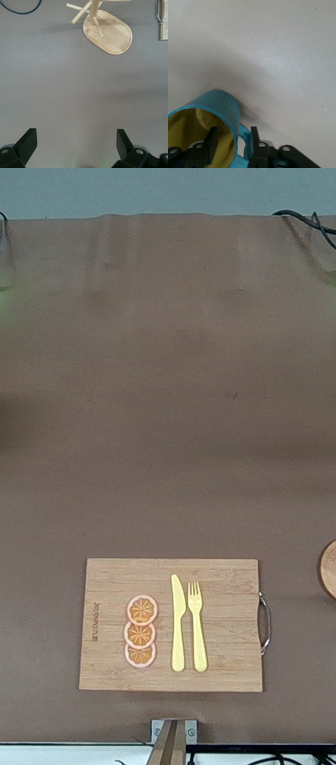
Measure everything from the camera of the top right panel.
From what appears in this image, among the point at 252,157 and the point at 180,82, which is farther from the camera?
the point at 180,82

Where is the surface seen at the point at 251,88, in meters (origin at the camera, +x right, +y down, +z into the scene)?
(-0.001, 0.007, 0.215)

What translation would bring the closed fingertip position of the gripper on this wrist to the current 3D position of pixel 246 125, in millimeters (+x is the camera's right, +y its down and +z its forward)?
(12, 9, 61)

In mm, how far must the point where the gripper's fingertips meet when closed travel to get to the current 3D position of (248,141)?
48

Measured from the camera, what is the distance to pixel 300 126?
0.224 metres

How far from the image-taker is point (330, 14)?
0.659 ft

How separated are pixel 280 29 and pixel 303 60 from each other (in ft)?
0.191

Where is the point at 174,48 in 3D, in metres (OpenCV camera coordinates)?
(-0.122, -0.056, 0.205)

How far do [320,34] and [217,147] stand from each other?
0.210 m

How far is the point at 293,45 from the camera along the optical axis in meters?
0.206

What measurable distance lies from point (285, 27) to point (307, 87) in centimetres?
9.7

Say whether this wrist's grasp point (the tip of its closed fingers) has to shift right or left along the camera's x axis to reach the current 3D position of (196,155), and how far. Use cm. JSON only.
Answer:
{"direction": "left", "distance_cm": 1.9}

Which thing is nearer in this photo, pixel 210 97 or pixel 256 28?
pixel 210 97

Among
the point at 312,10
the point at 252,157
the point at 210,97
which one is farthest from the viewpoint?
the point at 312,10

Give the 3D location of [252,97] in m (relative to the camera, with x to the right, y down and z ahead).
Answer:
(0.000, 0.021, 0.217)

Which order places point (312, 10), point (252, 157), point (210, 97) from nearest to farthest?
1. point (252, 157)
2. point (210, 97)
3. point (312, 10)

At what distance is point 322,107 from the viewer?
22.0 centimetres

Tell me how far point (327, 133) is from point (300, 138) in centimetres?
4.3

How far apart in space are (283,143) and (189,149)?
0.530 feet

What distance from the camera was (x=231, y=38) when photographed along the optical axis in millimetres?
204

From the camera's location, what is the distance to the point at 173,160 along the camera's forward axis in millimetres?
96

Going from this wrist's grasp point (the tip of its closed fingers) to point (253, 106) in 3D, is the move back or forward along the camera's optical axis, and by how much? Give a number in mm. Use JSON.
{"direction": "forward", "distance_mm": 56}

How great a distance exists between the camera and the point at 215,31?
202 millimetres

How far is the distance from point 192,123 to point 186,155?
10.4cm

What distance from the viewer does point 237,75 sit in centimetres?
21.2

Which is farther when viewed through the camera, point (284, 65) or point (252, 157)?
point (284, 65)

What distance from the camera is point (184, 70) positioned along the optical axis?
0.210m
